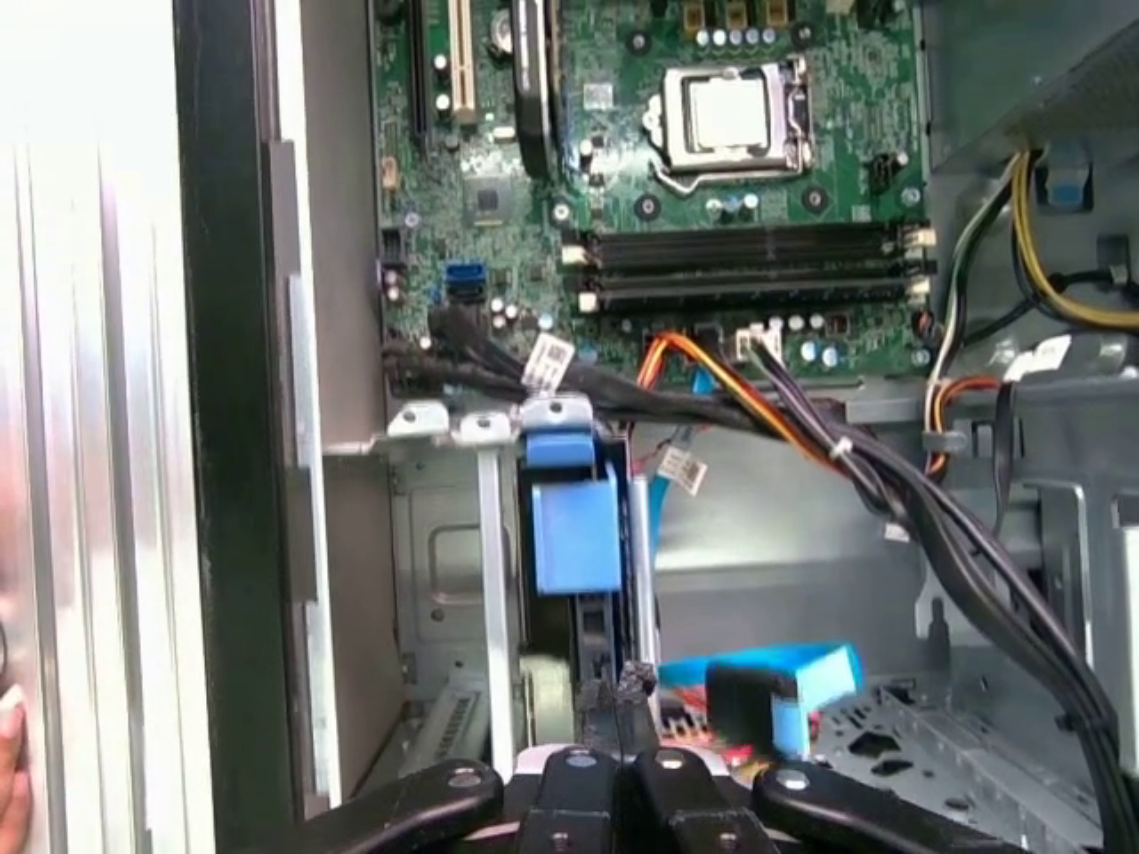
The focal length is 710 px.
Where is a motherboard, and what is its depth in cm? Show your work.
Position in the image: (611, 173)
Endpoints: (379, 190), (922, 190)
Apparent span = 922 − 379 = 543 px
Actual span ≈ 24.4 cm
Depth = focal length × actual span ÷ apparent span = 710 × 24.4 ÷ 543 = 31.9 cm
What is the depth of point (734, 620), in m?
0.333
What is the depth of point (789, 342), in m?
0.314
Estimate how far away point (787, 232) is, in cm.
30.9
